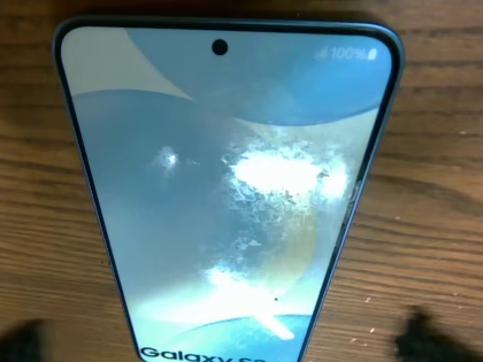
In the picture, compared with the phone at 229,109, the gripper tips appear lower.
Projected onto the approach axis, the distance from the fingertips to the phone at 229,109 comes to 1.7cm.
